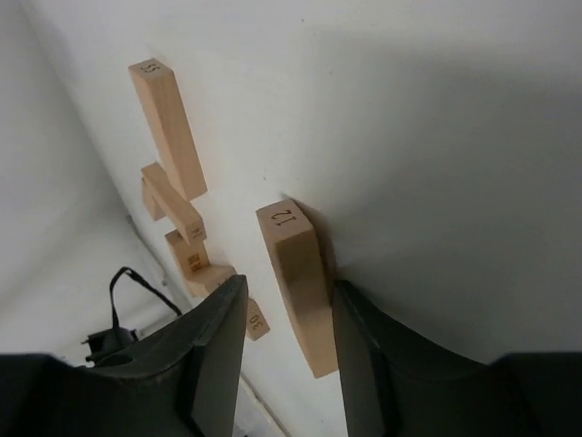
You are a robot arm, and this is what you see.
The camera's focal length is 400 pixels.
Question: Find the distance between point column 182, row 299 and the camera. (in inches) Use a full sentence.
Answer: The estimated depth of point column 182, row 299 from the camera is 28.2 inches.

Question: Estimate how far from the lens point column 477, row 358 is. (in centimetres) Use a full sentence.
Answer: The range from the camera to point column 477, row 358 is 9.8 centimetres.

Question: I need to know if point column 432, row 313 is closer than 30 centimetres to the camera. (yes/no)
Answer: Yes.

